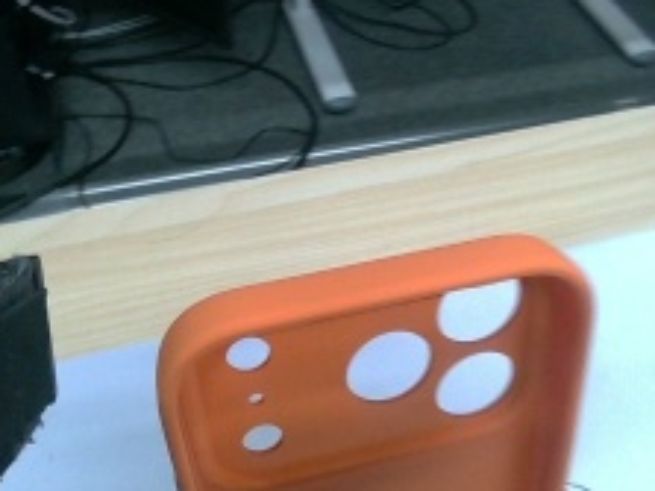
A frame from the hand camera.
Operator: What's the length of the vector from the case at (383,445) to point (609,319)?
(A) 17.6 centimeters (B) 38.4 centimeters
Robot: (A) 17.6 centimeters
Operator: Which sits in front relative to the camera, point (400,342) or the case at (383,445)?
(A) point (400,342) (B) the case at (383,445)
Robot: (B) the case at (383,445)
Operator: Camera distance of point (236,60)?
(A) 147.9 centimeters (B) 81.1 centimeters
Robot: (A) 147.9 centimeters
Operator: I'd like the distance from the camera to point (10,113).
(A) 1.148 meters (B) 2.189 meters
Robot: (A) 1.148 meters
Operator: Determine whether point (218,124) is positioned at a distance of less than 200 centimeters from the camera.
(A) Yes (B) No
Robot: (A) Yes
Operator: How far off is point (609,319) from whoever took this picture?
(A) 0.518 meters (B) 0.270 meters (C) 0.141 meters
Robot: (B) 0.270 meters
